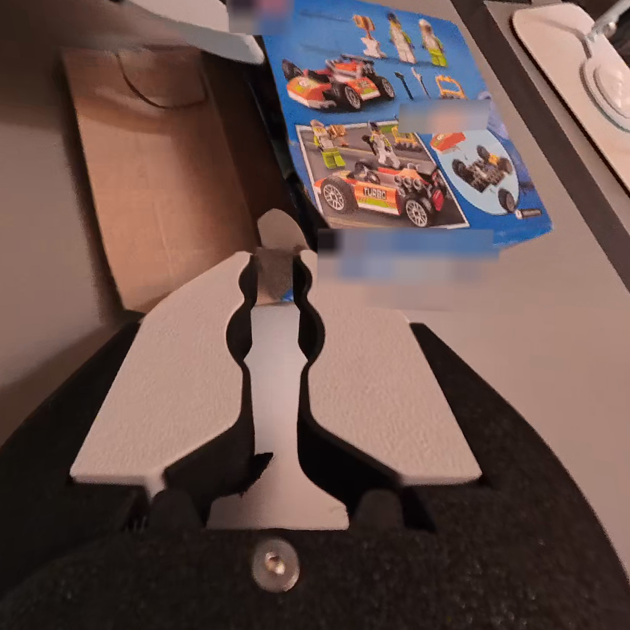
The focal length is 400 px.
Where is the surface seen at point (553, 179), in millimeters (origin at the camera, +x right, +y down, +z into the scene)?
(183, -109, 327)

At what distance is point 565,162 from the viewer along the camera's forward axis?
0.343m

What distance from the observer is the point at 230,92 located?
0.645ft

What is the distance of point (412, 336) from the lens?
9.5 cm

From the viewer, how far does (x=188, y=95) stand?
0.188m

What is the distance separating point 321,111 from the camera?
0.166 metres

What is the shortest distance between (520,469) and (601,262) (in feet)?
1.038

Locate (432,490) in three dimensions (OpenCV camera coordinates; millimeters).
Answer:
(17, 26, 66)

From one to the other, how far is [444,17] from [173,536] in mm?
408

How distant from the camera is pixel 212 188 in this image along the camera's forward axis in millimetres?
182

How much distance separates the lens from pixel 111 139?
16.5 cm

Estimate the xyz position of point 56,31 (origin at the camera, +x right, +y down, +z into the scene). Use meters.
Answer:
(-0.123, -0.135, 0.167)

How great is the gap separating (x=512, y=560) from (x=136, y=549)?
4.9 centimetres

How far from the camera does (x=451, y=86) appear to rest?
0.712 ft

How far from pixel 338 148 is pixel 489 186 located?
3.49 inches

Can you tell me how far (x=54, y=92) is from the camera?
0.160 metres
